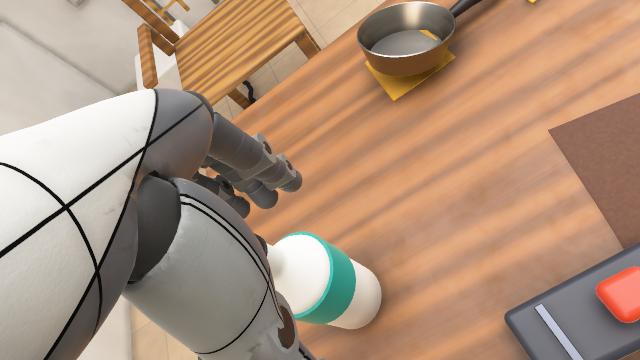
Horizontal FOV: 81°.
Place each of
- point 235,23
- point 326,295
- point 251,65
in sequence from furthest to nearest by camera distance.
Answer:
point 235,23, point 251,65, point 326,295

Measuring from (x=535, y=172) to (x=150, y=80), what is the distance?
1.145m

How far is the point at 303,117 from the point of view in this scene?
63.8 cm

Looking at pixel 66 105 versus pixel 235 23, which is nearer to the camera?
pixel 235 23

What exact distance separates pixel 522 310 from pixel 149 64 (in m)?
1.273

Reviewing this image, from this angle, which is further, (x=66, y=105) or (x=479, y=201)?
(x=66, y=105)

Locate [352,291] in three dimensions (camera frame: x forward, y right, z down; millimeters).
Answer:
(372, 32, 110)

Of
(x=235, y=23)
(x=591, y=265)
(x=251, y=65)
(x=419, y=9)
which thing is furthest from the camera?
(x=235, y=23)

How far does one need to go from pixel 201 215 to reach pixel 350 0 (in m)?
1.999

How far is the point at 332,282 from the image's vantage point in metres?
0.338

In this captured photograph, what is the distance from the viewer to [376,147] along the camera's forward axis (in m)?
0.539

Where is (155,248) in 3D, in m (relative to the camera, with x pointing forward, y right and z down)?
(0.079, -0.035, 0.014)

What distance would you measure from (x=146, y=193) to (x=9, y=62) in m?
2.565

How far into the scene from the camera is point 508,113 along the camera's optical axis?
1.521ft

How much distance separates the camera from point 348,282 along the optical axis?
0.365 meters

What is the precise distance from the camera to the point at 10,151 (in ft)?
0.210

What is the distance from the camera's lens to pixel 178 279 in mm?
82

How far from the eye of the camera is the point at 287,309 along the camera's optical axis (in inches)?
4.69

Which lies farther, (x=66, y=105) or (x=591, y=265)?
(x=66, y=105)

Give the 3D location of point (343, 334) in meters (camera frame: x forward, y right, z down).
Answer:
(0.451, 0.028, 0.185)

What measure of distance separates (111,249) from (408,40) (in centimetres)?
58.2

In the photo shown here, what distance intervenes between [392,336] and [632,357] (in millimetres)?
212

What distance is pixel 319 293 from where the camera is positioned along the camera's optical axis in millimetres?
334
